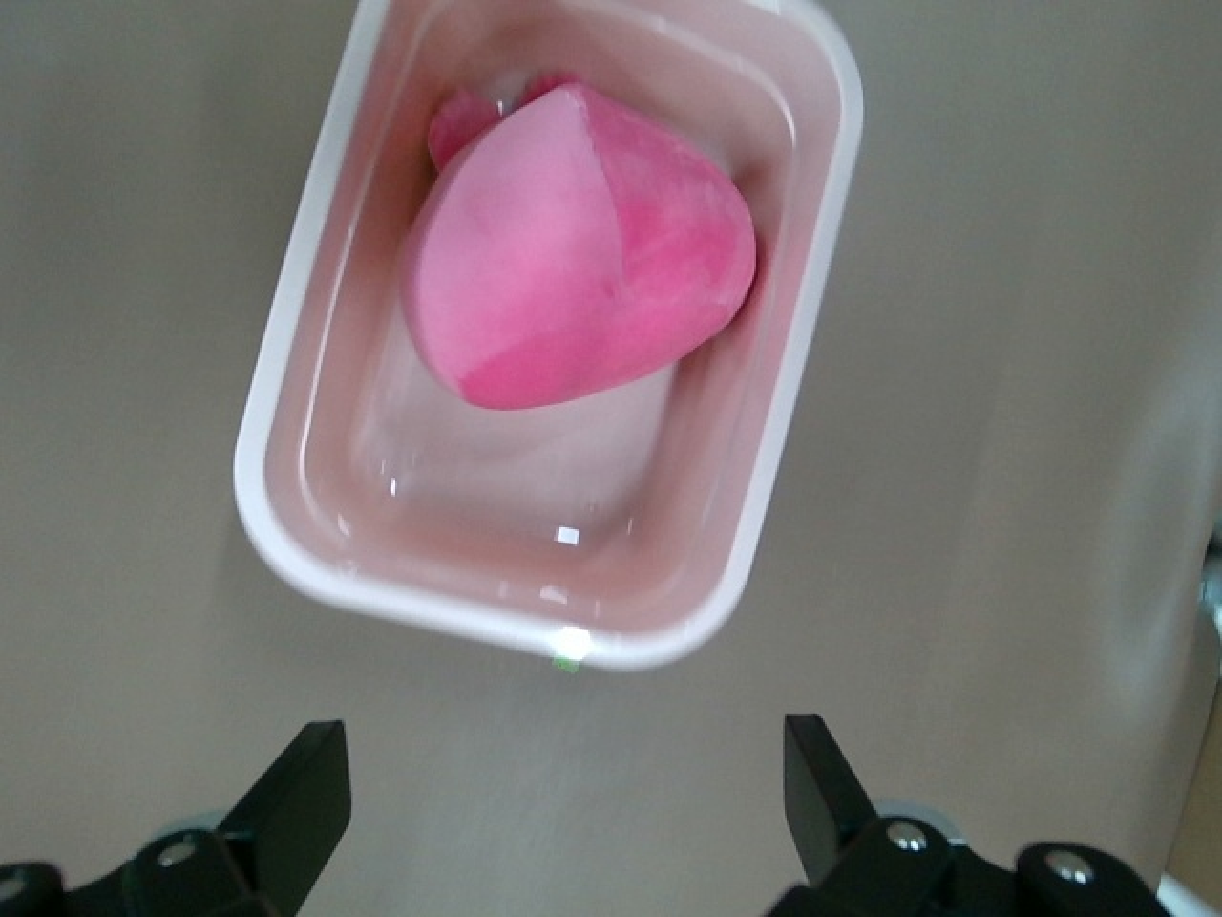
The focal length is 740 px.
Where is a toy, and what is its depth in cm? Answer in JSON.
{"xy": [573, 258], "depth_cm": 34.2}
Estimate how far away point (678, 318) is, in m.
0.379
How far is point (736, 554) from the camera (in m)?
0.346
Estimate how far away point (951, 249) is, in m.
0.516
